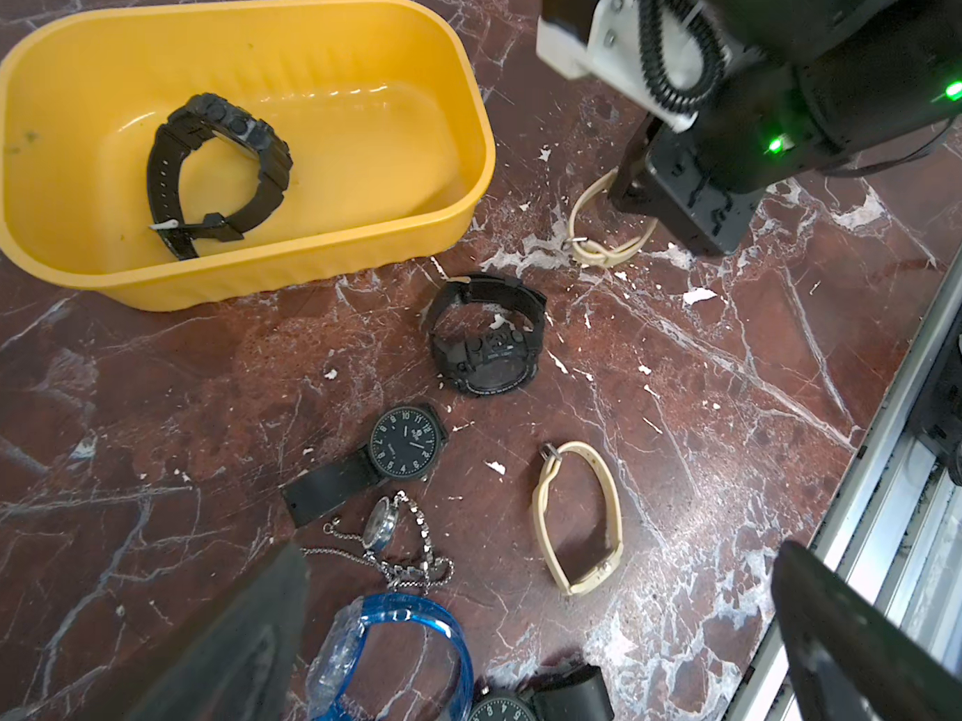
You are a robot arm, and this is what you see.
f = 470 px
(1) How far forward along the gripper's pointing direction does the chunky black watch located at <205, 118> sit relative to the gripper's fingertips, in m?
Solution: 0.224
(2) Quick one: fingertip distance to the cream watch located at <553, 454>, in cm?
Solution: 18.4
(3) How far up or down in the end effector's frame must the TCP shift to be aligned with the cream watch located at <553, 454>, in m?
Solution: 0.112 down
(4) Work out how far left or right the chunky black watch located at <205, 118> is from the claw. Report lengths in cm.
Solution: 19.5 left
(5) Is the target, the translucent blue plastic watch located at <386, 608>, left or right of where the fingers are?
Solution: left
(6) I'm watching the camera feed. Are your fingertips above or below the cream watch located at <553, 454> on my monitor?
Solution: below
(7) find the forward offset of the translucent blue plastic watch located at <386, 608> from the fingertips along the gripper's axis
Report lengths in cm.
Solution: 7.6
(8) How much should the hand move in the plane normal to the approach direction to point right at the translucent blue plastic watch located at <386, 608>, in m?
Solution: 0.075 left and 0.136 down
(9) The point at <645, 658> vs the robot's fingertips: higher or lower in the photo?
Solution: lower
